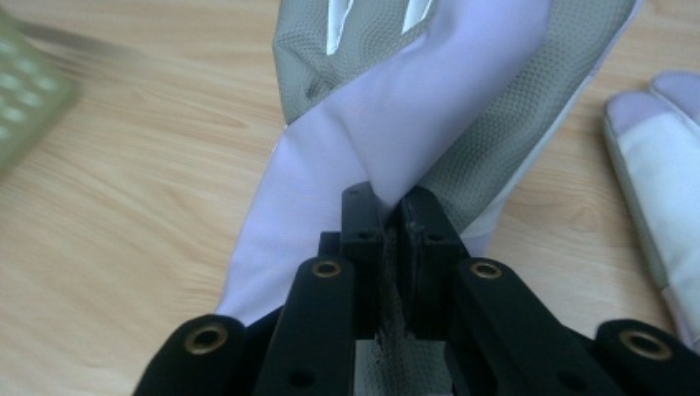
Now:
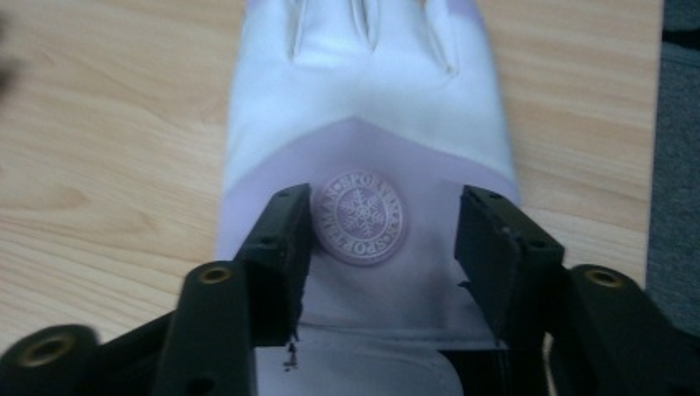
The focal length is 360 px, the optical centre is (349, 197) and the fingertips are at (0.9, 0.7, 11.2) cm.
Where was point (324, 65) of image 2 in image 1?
out of view
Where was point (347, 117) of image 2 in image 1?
out of view
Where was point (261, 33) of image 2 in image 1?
[670, 147]
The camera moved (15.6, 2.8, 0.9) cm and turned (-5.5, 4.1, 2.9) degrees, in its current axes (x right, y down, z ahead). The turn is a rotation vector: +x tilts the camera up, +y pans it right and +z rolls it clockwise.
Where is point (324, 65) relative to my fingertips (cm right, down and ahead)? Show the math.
In image 1: out of view, so can't triangulate
Depth: about 12.8 cm
Right of the camera = (x - centre x) * depth / focal length = (324 - 349) * 12.8 / 360 = -0.9 cm
Down from the camera = (y - centre y) * depth / focal length = (65 - 197) * 12.8 / 360 = -4.7 cm
Offset = (right, down, depth) - fingertips = (-0.9, -4.7, 12.8) - (0.9, 0.7, 11.2) = (-1.8, -5.4, 1.6) cm
Between the fingers? no
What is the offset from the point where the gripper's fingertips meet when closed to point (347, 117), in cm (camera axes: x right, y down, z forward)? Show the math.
In image 1: out of view, so can't triangulate
Depth: about 11.4 cm
Right of the camera = (x - centre x) * depth / focal length = (347 - 349) * 11.4 / 360 = -0.1 cm
Down from the camera = (y - centre y) * depth / focal length = (117 - 197) * 11.4 / 360 = -2.5 cm
Offset = (right, down, depth) - fingertips = (-0.1, -2.5, 11.4) - (0.9, 0.7, 11.2) = (-1.0, -3.2, 0.2) cm
Between the fingers? no
